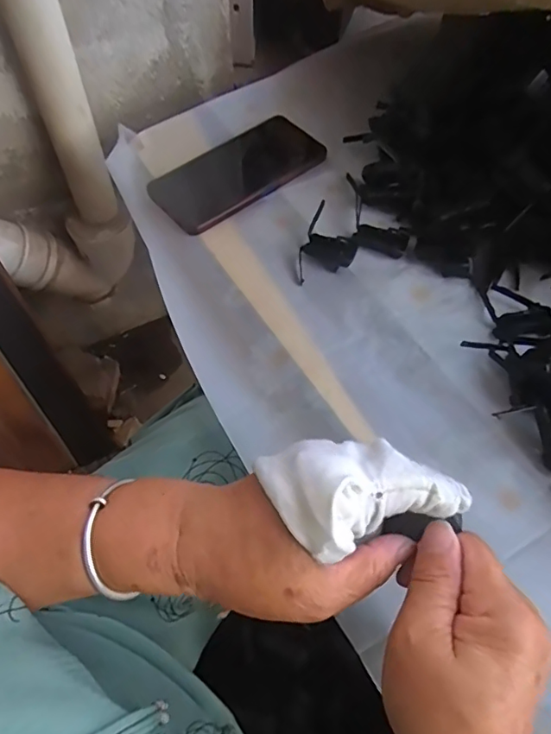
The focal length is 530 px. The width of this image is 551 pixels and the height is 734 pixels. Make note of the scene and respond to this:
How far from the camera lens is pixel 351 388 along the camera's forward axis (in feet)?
1.272

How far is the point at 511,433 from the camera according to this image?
1.208 feet

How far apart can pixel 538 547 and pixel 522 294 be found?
202mm

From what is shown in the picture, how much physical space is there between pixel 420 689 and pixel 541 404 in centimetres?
20.7

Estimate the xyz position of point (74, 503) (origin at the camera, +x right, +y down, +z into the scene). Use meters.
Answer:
(-0.100, 0.068, 0.263)

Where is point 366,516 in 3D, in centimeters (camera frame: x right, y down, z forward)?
(3.9, 6.5, 22.8)

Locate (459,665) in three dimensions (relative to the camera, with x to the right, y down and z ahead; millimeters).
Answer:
(73, 118, 208)

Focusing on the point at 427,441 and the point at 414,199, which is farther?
the point at 414,199

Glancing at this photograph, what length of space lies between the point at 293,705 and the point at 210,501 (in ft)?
1.042

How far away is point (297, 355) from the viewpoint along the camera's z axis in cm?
40.3

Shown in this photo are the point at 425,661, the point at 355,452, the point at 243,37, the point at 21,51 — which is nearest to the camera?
the point at 425,661

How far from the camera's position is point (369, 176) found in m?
0.489

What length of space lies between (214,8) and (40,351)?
466 mm

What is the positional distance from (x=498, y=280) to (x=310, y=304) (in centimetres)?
15.5

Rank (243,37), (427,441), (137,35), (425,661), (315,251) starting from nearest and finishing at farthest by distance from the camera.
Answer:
(425,661), (427,441), (315,251), (137,35), (243,37)

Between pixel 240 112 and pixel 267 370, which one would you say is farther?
pixel 240 112

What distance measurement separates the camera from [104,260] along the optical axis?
0.693 meters

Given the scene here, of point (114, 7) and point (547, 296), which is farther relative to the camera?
point (114, 7)

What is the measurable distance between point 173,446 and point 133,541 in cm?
16.6

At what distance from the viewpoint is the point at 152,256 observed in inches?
17.43

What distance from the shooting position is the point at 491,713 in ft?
0.659

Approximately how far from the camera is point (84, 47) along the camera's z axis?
1.748 feet

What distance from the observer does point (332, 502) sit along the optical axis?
20.8cm
